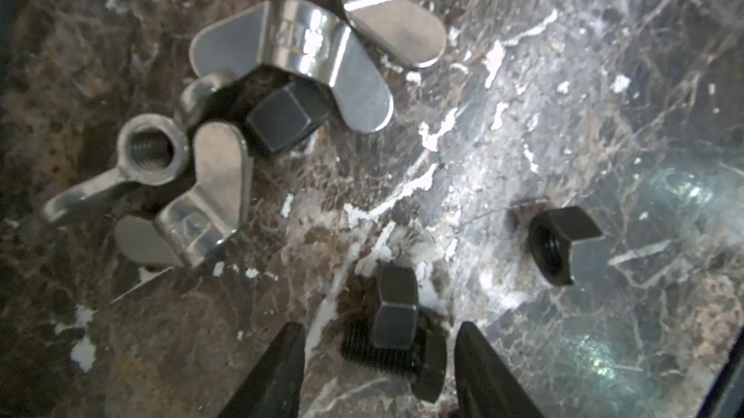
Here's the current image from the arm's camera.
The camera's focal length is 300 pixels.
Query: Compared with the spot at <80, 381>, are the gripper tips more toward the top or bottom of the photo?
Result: top
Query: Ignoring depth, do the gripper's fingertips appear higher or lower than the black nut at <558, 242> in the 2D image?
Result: lower
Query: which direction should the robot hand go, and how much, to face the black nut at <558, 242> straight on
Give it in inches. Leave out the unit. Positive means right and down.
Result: 2.1, -1.2
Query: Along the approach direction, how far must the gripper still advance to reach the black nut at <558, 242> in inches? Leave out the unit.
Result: 0.3
